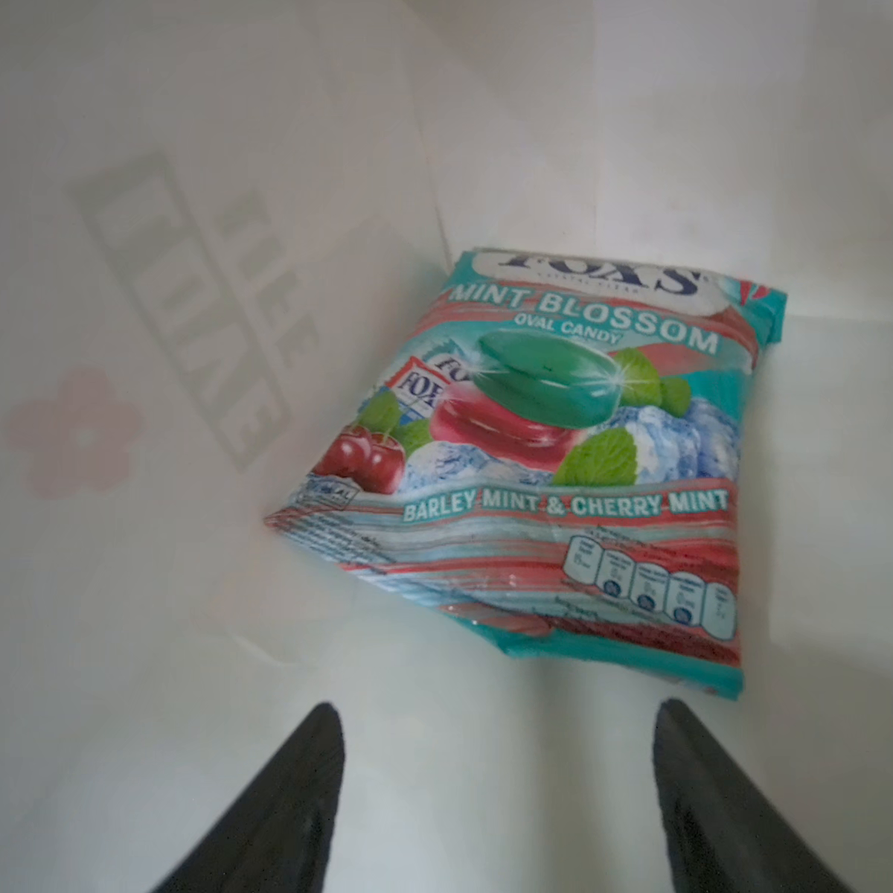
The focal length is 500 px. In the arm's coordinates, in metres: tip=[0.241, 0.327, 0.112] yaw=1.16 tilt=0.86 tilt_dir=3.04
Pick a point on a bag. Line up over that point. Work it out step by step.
Bag: pixel (522, 488)
Going straight down, the gripper lands at: (577, 692)
Offset right in the picture ≈ -0.015 m
Offset up in the picture ≈ 0.061 m
Picture right, in the arm's axes = (cos(yaw), sin(yaw)) = (cos(1.16), sin(1.16)) = (0.399, 0.917)
Picture up, in the arm's axes = (-sin(yaw), cos(yaw)) = (-0.917, 0.399)
Move = offset right * picture right + offset up * picture up = -0.015 * (0.399, 0.917) + 0.061 * (-0.917, 0.399) = (-0.062, 0.011) m
Target = tip + move = (0.241, 0.327) + (-0.062, 0.011) = (0.179, 0.338) m
Distance to move = sqrt((-0.062)^2 + 0.011^2) = 0.063 m
Lined up before the move (within 0.02 m)? 0.063 >= 0.02, so no
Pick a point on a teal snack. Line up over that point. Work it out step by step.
Teal snack: pixel (551, 379)
Going straight down, the gripper lands at: (577, 692)
Offset right in the picture ≈ -0.004 m
Offset up in the picture ≈ 0.103 m
Picture right, in the arm's axes = (cos(yaw), sin(yaw)) = (cos(1.16), sin(1.16)) = (0.399, 0.917)
Picture up, in the arm's axes = (-sin(yaw), cos(yaw)) = (-0.917, 0.399)
Move = offset right * picture right + offset up * picture up = -0.004 * (0.399, 0.917) + 0.103 * (-0.917, 0.399) = (-0.096, 0.037) m
Target = tip + move = (0.241, 0.327) + (-0.096, 0.037) = (0.145, 0.364) m
Distance to move = sqrt((-0.096)^2 + 0.037^2) = 0.103 m
Lined up before the move (within 0.02 m)? 0.103 >= 0.02, so no
